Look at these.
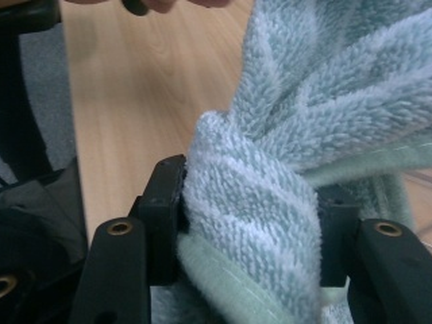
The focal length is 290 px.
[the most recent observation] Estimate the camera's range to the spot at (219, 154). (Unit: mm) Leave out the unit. 75
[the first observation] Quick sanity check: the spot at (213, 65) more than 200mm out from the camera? Yep.
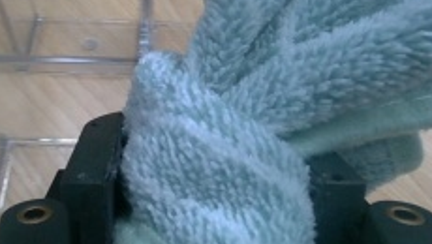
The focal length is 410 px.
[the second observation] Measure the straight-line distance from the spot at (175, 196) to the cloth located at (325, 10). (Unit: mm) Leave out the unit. 42
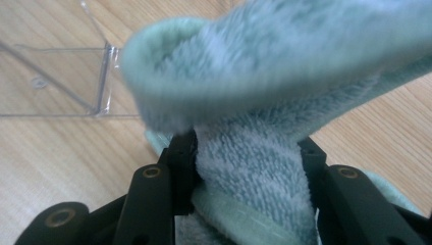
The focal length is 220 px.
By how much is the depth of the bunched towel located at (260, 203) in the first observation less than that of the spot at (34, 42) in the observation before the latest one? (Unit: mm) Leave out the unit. 189
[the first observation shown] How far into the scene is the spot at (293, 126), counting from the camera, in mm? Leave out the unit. 74
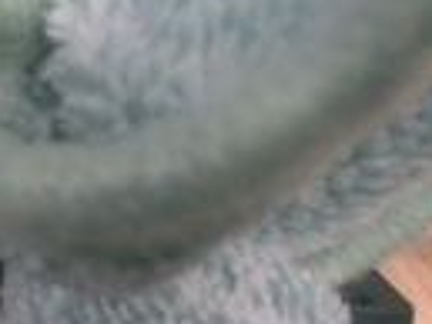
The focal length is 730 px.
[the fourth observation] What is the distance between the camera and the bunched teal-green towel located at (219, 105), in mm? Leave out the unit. 69
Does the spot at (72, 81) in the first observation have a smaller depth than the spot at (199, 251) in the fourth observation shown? Nope.
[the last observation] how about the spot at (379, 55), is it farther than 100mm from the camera Nope.
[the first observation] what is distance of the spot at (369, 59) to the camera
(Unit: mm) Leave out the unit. 68
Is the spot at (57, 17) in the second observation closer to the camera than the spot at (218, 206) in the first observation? Nope.
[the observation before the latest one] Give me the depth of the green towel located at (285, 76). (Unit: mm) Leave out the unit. 62
